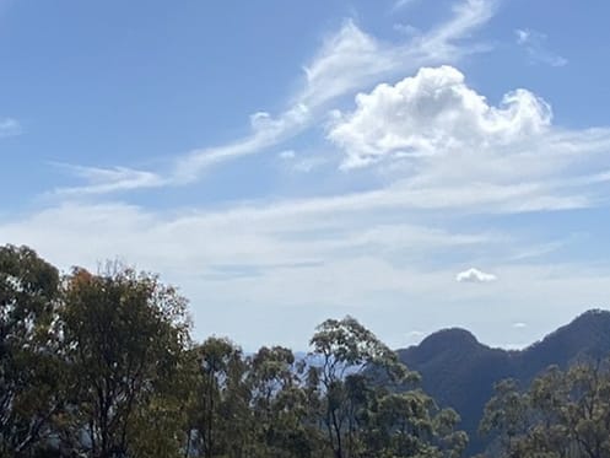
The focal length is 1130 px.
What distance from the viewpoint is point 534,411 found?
25901 millimetres

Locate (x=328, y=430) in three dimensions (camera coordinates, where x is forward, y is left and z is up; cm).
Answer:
(2361, -49, -428)

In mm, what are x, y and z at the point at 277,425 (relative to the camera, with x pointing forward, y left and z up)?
(21640, 521, -3823)

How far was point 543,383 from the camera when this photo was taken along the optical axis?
25.8 metres

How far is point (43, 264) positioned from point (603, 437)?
1308 centimetres

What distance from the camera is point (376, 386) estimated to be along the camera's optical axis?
79.5 ft

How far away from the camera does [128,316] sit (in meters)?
17.4

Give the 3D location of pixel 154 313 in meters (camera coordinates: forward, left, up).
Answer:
(17.44, 2.34, -1.34)

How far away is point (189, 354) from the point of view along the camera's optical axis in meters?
17.9

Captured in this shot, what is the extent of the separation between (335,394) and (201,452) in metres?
4.80

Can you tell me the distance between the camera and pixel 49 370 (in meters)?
18.4

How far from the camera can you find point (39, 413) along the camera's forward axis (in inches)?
764

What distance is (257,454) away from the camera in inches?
730

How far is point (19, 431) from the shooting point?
2014 cm
